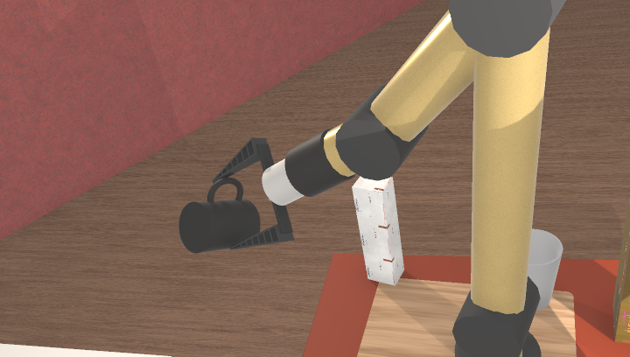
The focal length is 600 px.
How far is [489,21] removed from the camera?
48.8 centimetres

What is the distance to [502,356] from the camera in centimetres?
71.4

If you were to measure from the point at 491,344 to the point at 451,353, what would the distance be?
0.424ft

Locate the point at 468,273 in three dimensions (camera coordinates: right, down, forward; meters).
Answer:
(0.244, 0.151, 0.949)

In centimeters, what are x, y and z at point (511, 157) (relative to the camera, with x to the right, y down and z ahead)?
(18.7, -2.0, 57.1)

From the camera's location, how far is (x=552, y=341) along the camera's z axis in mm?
816

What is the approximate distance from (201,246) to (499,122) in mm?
493

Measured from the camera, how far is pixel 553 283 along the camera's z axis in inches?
33.08

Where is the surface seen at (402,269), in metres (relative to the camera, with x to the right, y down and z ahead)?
(0.141, 0.148, 0.971)

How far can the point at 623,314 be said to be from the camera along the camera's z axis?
0.765 m

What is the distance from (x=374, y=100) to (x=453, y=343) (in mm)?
378

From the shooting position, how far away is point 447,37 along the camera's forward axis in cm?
54.7

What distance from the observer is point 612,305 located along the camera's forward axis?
0.845m

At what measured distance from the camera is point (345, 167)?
742 millimetres

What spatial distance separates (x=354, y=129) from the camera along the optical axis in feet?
2.257

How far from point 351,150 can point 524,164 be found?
0.208 meters
